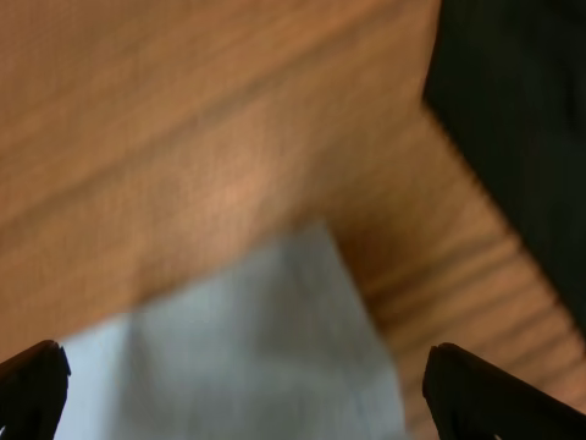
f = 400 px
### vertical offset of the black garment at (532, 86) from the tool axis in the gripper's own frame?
up 57 mm

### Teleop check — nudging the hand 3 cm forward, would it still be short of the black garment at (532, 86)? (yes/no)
yes

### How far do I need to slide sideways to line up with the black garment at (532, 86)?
right 93 mm

